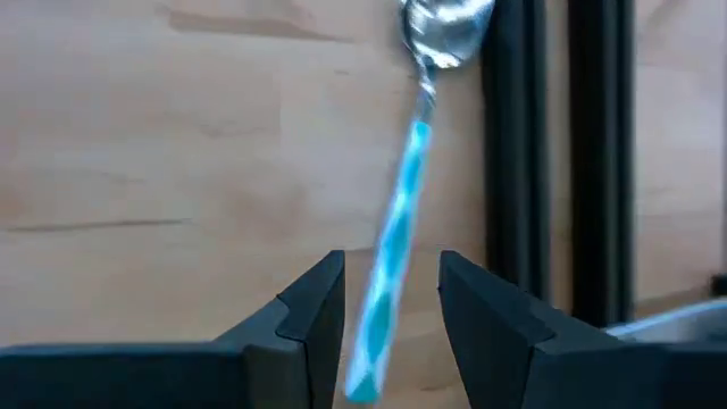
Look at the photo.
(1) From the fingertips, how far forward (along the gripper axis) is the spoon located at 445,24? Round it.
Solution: 9 cm along the approach axis.
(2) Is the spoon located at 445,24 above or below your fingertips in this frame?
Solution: In the frame, the spoon located at 445,24 is above the fingertips.
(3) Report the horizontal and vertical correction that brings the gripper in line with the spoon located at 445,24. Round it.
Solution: Adjust 3 cm to the right and 7 cm up.
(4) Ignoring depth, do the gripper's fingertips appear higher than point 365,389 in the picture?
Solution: Yes.
